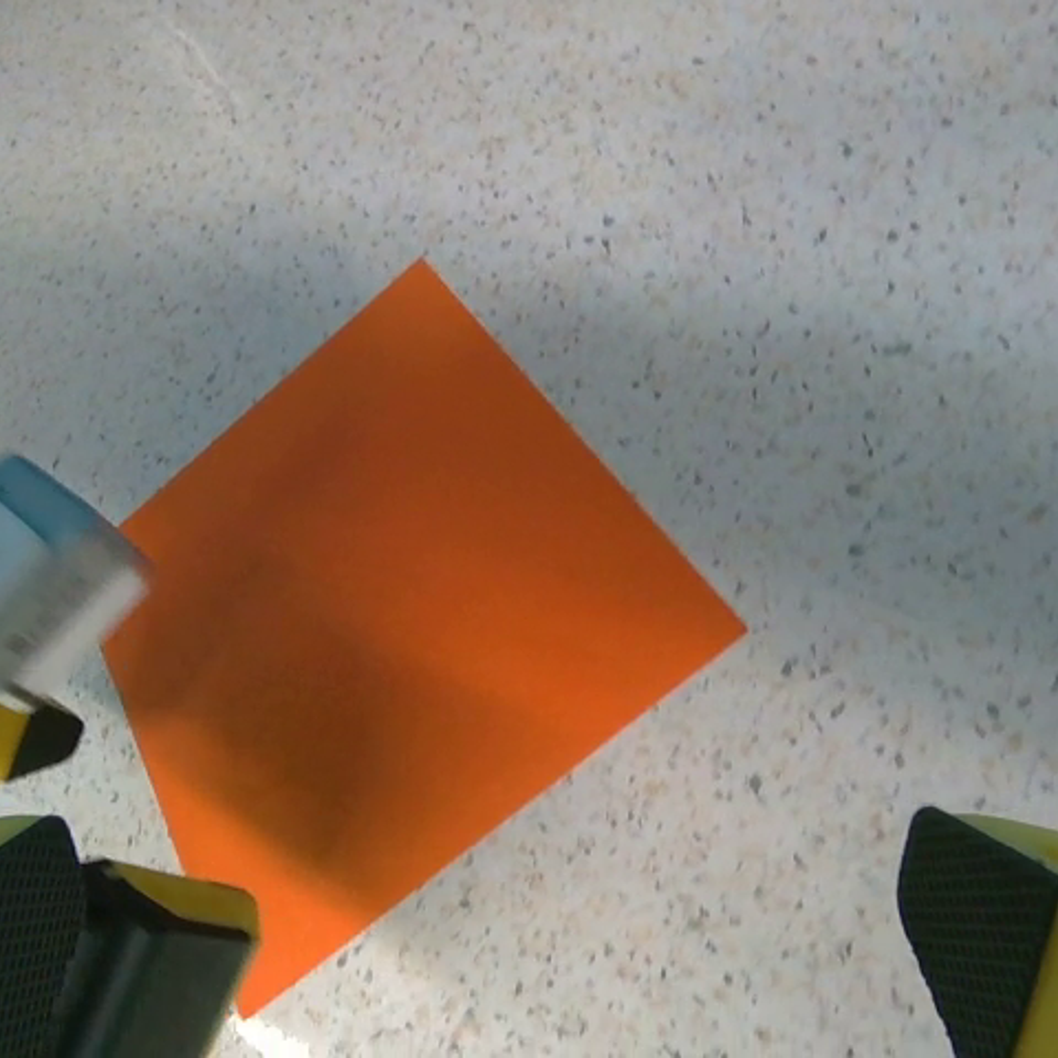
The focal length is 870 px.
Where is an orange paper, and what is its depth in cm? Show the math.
Pixel: (413, 618)
Edge pixels: (163, 814), (585, 443)
Size in pixels = sqrt((585 - 163)^2 + (814 - 443)^2) = 562 px
Actual size: about 19.0 cm
Depth = focal length * actual size / size in pixels = 870 * 19.0 / 562 = 29.4 cm
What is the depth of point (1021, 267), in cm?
23.8
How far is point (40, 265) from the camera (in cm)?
43.6
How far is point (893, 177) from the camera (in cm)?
26.3
